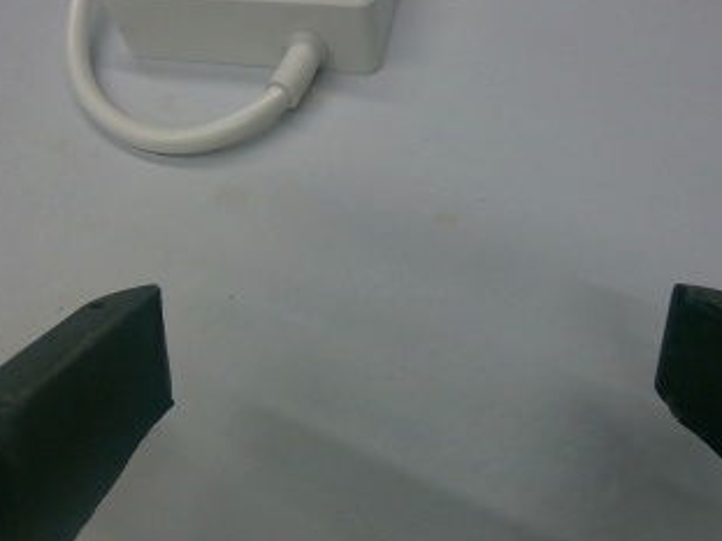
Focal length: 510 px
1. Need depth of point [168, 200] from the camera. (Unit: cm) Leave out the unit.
14.3
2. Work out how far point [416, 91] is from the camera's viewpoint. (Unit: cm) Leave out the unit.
15.6
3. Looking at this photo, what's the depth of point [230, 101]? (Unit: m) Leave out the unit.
0.159
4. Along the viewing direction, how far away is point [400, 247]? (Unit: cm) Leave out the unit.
13.0
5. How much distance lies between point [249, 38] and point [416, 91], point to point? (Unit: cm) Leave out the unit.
5.4
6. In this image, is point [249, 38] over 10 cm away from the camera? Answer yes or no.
Yes.
